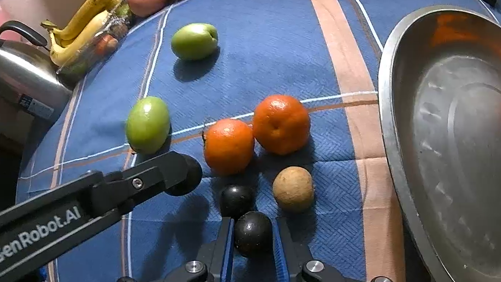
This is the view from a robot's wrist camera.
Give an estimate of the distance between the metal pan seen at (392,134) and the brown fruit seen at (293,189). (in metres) 0.060 m.
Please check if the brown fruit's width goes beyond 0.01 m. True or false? True.
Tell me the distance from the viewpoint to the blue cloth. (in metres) 0.173 m.
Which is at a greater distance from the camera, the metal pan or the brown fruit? The brown fruit.
